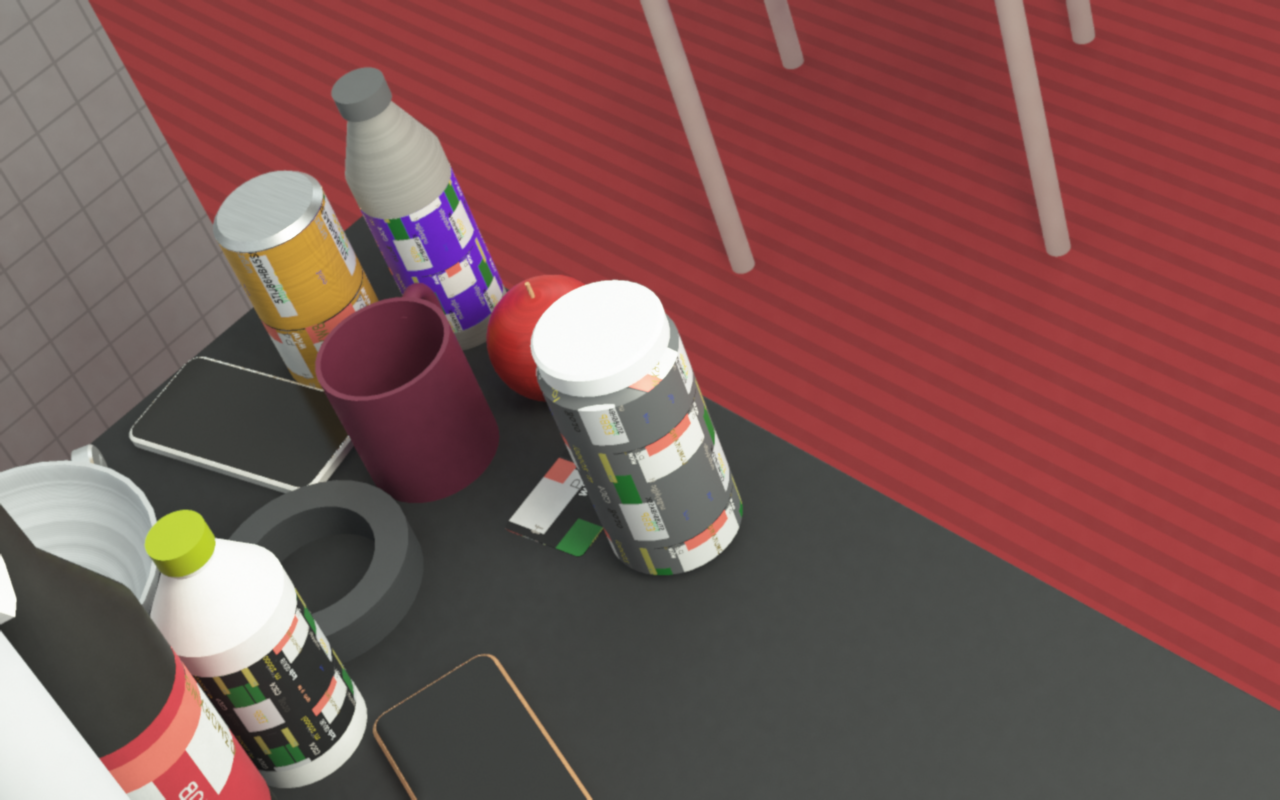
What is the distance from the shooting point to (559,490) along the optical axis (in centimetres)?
123.2

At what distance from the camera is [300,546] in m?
1.26

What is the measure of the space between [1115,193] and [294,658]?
1754 millimetres

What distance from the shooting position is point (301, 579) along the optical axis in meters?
1.24

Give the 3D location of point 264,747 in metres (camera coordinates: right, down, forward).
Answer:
(-0.185, 0.172, 1.119)

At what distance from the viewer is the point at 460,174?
3.02 m

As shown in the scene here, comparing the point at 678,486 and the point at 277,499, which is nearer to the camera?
the point at 678,486

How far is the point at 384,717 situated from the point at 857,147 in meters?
1.80

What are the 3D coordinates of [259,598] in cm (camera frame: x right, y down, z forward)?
(-18.0, 9.4, 107.1)

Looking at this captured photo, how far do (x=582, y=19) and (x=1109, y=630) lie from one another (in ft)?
7.31

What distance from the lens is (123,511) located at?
1272 millimetres

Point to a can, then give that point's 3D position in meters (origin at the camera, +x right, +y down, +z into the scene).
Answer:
(292, 263), at (-0.194, -0.076, 1.266)

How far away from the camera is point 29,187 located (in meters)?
1.64

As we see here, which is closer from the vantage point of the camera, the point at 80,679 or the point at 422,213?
the point at 80,679

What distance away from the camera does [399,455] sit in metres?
1.23

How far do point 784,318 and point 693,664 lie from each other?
5.108ft

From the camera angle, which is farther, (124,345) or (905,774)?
(124,345)

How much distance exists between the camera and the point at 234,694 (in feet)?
3.57
